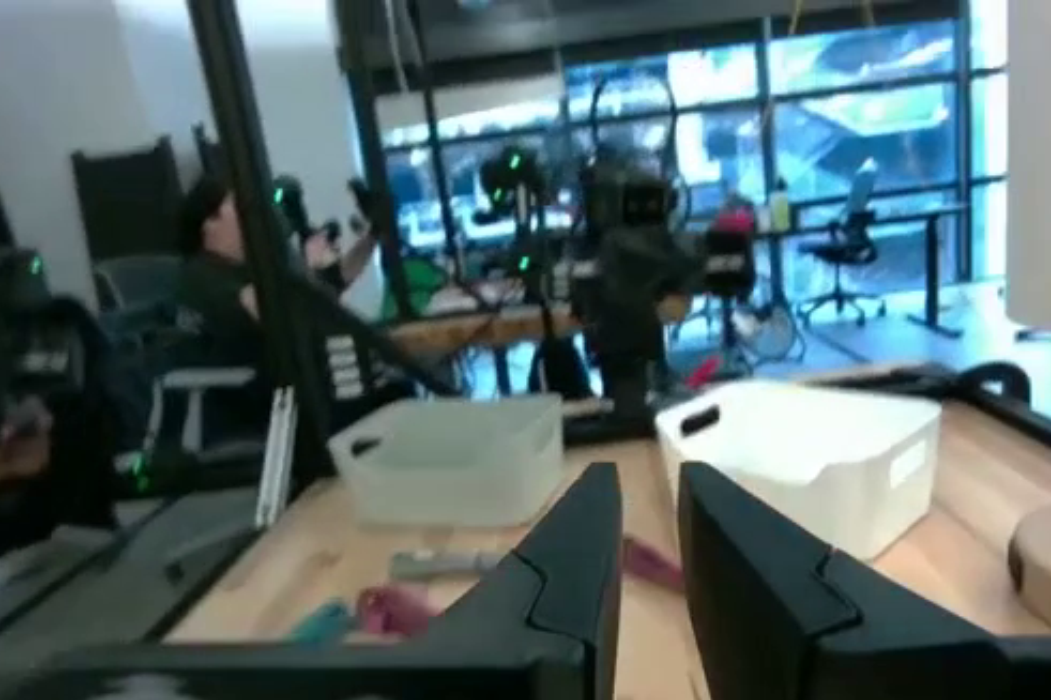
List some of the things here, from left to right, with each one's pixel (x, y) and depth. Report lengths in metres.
- black office chair: [131, 202]; 3.214 m
- teal object: [332, 621]; 0.462 m
- pink object: [397, 611]; 0.473 m
- white plastic bin: [444, 463]; 0.724 m
- black office chair: [848, 245]; 4.512 m
- white plastic bin: [853, 469]; 0.450 m

